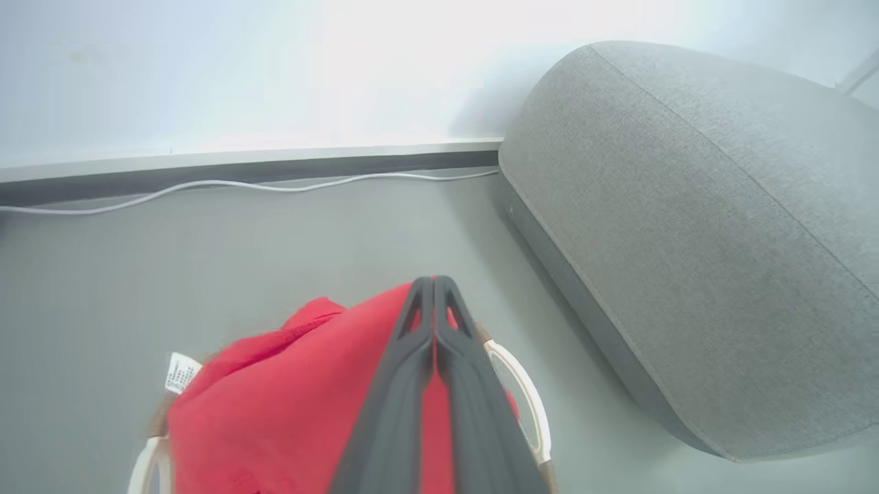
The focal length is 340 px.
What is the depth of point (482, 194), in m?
0.730
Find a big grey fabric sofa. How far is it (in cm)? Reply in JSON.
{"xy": [686, 226], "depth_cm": 35.1}
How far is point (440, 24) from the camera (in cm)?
49.6
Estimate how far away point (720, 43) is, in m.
0.743
